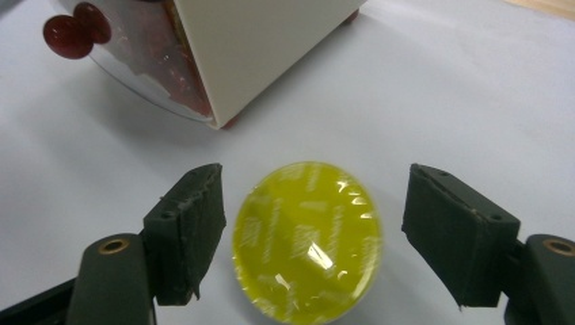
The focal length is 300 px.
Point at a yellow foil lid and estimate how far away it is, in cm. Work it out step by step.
Pixel: (308, 233)
Edge pixels: (233, 243), (380, 243)
Size in pixels = 380 - 233 = 147 px
True size ≈ 5.0 cm
Depth = focal length × true size / size in pixels = 300 × 5.0 / 147 = 10.2 cm
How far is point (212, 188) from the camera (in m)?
0.084
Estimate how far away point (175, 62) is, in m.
0.118
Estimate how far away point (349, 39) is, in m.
0.204
